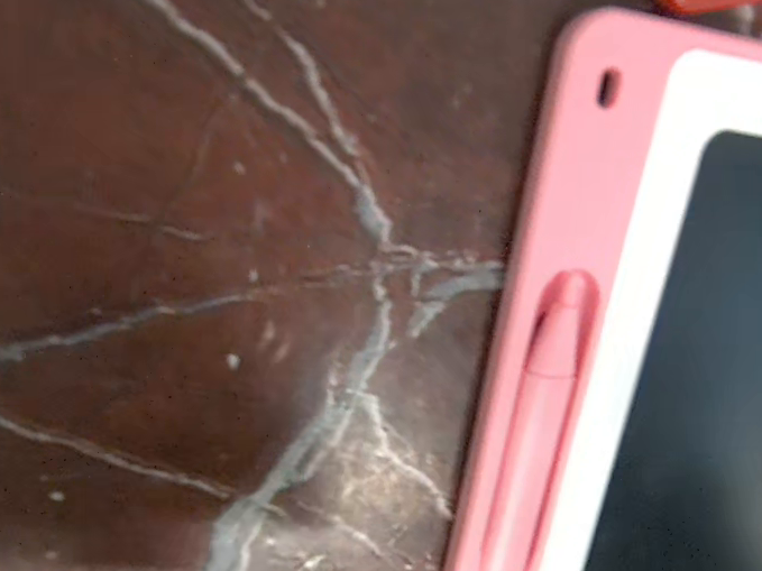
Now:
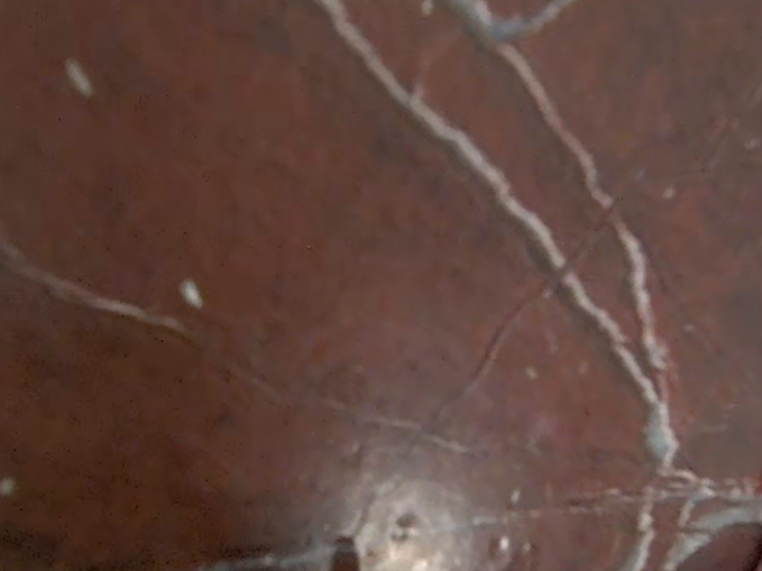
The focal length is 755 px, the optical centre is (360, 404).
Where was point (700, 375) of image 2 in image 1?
[394, 158]
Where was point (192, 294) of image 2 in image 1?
out of view
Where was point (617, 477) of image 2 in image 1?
[342, 254]
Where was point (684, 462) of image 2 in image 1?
[401, 238]
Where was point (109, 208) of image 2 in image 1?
out of view
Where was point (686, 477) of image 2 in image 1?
[407, 251]
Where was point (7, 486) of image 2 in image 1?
out of view
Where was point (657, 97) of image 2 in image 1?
out of view
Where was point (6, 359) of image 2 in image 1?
out of view
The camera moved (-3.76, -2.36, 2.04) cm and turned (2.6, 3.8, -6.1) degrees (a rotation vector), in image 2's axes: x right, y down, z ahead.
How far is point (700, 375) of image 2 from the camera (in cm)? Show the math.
Match in image 1: (394, 158)
Lens distortion: small, but non-square pixels can throw off triangulation
Estimated depth ≈ 8.5 cm
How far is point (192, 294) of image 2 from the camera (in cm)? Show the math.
Match in image 1: out of view, so can't triangulate
Estimated depth ≈ 6.7 cm
